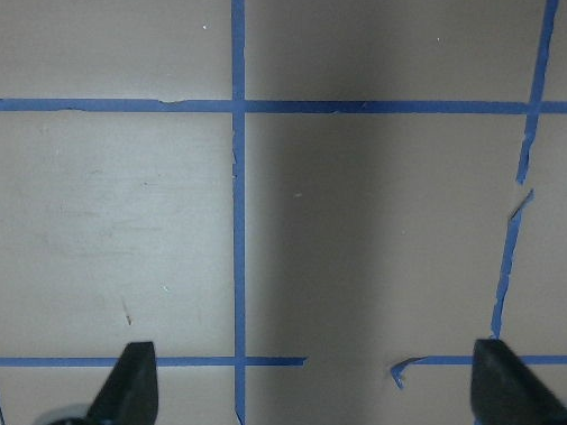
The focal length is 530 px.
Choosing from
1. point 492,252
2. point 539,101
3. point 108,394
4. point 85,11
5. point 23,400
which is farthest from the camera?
point 23,400

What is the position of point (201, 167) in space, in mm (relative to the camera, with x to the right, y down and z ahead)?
(-68, -37, 434)

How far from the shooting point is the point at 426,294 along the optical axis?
47.6 centimetres

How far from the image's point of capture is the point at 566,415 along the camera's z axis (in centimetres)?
10.6

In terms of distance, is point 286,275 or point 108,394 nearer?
point 108,394

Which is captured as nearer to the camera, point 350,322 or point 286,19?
point 286,19

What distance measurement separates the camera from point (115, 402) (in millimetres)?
110

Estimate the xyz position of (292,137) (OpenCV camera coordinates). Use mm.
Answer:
(7, -61, 429)

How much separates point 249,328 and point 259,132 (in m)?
0.180

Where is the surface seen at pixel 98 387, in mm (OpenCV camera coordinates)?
(-177, 168, 495)

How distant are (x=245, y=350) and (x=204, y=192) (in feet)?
0.514

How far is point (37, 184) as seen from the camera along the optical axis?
0.433 meters

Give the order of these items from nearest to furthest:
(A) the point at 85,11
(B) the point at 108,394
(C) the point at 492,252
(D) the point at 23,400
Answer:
(B) the point at 108,394 → (A) the point at 85,11 → (C) the point at 492,252 → (D) the point at 23,400

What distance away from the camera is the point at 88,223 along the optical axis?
1.461ft

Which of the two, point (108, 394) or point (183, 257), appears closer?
point (108, 394)

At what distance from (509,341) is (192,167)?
13.14 inches

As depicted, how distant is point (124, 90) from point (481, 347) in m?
0.352

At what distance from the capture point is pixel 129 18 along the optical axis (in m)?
0.397

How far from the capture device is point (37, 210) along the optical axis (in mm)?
440

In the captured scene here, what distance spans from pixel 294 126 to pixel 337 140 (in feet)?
0.121

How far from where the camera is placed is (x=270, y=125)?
426 mm

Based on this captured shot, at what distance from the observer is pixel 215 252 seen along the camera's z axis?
45.8 centimetres

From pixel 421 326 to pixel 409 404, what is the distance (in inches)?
3.40
